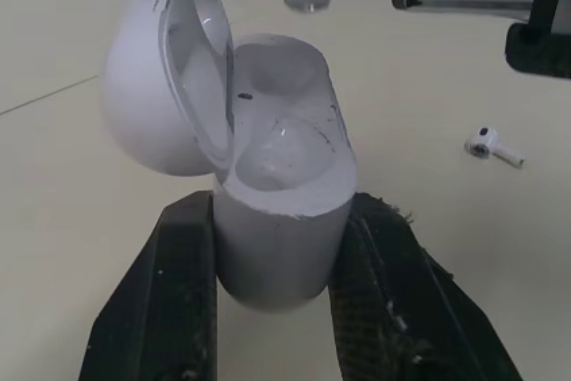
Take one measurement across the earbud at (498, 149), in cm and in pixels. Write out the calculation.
Actual size ≈ 2.6 cm
Edge pixels: (472, 136), (522, 162)
Size in pixels = √((522 − 472)² + (162 − 136)²) = 56 px
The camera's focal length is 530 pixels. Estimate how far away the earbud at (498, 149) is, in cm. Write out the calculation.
Distance = focal length × actual size / size in pixels = 530 × 2.6 / 56 = 24.6 cm
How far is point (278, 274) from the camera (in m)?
0.08
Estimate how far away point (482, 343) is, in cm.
6.1
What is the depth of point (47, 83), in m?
0.28
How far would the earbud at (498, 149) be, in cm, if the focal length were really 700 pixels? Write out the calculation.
Distance = focal length × actual size / size in pixels = 700 × 2.6 / 56 = 32.5 cm
